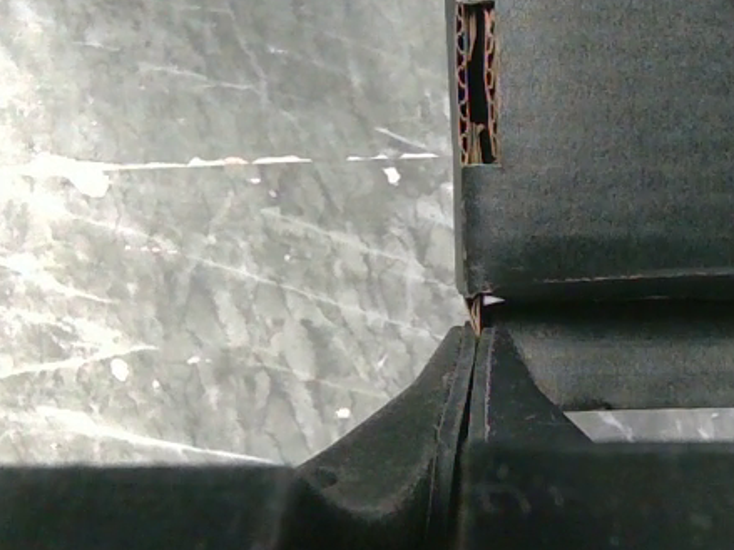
(1) which is deeper point 591,268 or point 254,253
Solution: I'd go with point 254,253.
(2) Let me know the depth of point 194,393.
Solution: Point 194,393 sits about 33.3 centimetres away.
(3) I'd like to know the distance between point 646,423 and point 591,268.
Solution: Looks like 27.0 centimetres.
(4) Has point 646,423 got more than 70 centimetres of space between it and the camera? Return a boolean.
Solution: false
(5) How far does point 254,253 sit from point 336,82?
Solution: Approximately 8.6 centimetres.
